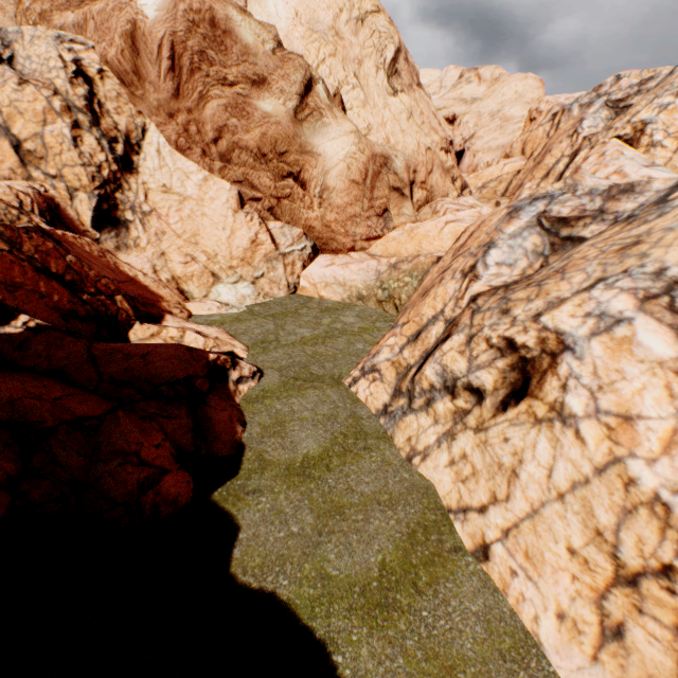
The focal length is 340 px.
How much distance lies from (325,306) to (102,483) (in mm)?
13373

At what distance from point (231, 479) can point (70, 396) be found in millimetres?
4201

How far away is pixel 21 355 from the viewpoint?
8195mm

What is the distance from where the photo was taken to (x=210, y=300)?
55.1 feet

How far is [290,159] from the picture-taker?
752 inches

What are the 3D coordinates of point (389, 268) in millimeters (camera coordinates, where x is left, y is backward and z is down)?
(-2670, -17984, -3737)

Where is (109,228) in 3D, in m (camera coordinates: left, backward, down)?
(11.40, -16.84, -5.50)

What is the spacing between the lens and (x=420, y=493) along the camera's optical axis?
310 inches

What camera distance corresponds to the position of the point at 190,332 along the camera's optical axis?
12930mm

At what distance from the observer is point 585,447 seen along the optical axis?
5.39 metres

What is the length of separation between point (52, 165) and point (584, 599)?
76.1ft

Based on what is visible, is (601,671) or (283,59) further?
(283,59)

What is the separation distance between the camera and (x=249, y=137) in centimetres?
1831

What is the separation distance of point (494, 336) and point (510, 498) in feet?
10.4

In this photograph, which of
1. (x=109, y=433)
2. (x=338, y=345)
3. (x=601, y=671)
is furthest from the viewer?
(x=338, y=345)

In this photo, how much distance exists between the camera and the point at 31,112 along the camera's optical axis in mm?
15023

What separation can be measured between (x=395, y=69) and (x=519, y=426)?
27.6m

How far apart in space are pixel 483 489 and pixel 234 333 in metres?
10.9

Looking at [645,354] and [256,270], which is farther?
[256,270]

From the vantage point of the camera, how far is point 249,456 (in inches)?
327

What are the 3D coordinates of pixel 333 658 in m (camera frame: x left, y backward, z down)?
(0.09, -5.00, 4.71)

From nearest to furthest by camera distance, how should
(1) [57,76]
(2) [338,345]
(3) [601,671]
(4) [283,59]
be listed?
(3) [601,671] < (2) [338,345] < (1) [57,76] < (4) [283,59]

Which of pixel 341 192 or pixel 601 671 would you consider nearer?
pixel 601 671
